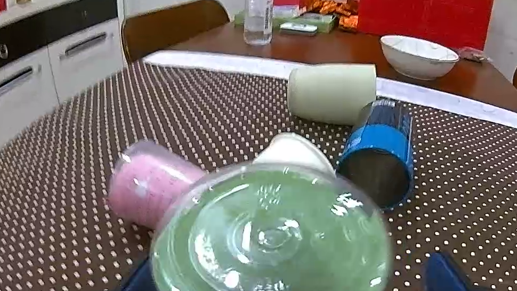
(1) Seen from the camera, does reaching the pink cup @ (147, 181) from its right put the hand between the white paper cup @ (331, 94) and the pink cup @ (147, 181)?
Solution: yes
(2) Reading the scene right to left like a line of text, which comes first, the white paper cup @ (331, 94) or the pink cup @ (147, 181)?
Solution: the white paper cup
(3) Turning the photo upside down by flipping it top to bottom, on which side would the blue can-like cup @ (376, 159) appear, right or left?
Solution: right
